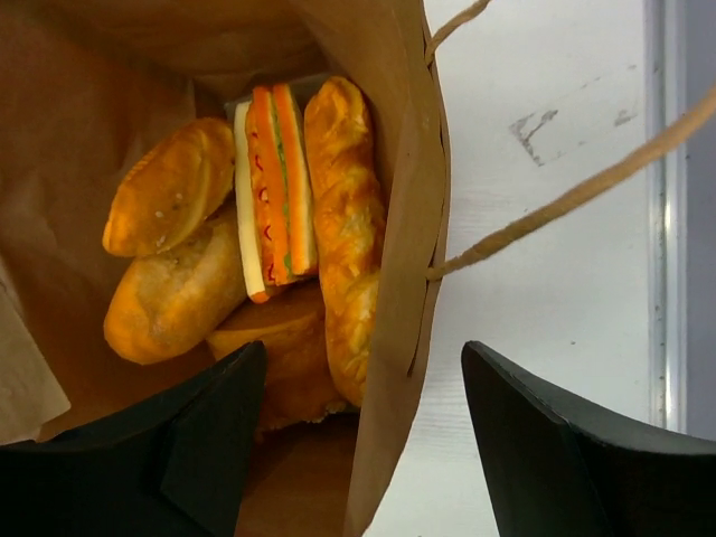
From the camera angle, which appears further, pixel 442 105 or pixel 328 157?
pixel 328 157

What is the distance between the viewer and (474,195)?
385 mm

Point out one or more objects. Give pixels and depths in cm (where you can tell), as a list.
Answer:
- twine handle [561,203]
- bag wall [396,168]
- braided loaf [336,203]: 27.6 cm
- striped sandwich slice [274,191]: 29.1 cm

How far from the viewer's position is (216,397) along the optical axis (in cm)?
9.8

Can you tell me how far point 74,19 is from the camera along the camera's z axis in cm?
24.0

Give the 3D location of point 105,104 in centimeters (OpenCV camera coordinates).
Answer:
(-17.1, -11.2, 28.5)

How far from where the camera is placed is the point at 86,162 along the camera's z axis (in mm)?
285

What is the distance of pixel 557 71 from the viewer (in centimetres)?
36.9

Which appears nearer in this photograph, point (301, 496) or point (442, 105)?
point (442, 105)

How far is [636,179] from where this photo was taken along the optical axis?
0.36 meters

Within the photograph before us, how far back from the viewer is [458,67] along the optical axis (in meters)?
0.38

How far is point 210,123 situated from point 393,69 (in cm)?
13.0

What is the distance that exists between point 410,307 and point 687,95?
376 mm

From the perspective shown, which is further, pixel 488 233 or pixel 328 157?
pixel 488 233

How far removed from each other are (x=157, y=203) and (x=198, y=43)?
152 mm

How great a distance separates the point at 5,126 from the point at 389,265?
22.0cm

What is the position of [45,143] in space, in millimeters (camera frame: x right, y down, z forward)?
(-189, -77, 255)

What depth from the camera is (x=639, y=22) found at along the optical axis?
1.169 ft
